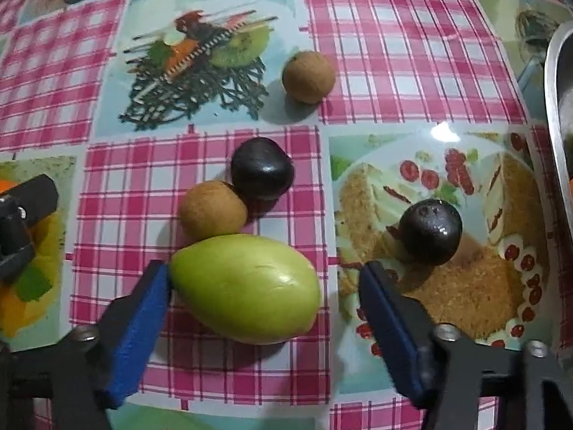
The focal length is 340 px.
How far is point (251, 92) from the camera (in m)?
0.16
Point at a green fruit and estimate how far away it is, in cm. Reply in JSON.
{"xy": [250, 288], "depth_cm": 9.9}
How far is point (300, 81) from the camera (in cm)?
14.0
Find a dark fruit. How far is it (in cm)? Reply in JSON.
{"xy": [429, 226], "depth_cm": 11.4}
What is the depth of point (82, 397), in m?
0.05
